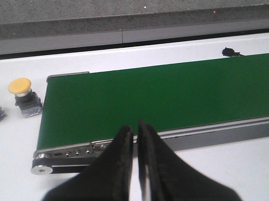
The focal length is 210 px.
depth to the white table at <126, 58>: 21 inches.
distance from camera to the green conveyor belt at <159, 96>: 14 inches.
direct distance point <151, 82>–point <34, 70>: 12 inches.
